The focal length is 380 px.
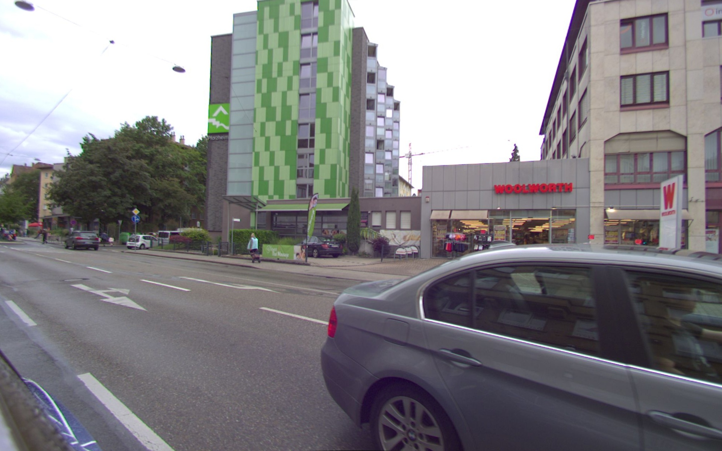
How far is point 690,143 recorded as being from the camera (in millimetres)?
18567

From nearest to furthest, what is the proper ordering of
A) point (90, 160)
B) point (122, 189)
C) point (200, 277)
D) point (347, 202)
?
point (200, 277) < point (347, 202) < point (122, 189) < point (90, 160)

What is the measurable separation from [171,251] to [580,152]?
32109 millimetres

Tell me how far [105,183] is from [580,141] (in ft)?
171

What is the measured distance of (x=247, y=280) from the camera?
1226cm

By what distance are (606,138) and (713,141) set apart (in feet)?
15.0

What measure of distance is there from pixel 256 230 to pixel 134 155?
39.2 metres

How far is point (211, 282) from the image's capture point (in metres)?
11.3

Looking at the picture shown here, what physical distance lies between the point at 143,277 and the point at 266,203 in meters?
18.9

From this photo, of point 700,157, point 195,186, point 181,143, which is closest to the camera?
point 700,157

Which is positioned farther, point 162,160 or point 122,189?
point 162,160

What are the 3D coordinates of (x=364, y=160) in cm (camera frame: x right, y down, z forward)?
(90, -613, 3721)

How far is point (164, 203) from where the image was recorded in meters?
55.0

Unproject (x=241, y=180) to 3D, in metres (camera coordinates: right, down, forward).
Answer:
(-10.52, -3.89, 34.58)

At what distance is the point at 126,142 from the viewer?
6043cm

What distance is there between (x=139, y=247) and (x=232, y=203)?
1363 centimetres

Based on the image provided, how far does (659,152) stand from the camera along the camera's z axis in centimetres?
1952

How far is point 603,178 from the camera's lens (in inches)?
784

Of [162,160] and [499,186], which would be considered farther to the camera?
[162,160]

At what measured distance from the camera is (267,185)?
33.6 m

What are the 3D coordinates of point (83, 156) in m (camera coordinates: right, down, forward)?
(-40.58, -9.75, 55.98)

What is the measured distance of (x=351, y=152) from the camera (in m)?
35.5

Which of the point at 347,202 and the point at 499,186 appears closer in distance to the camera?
the point at 499,186
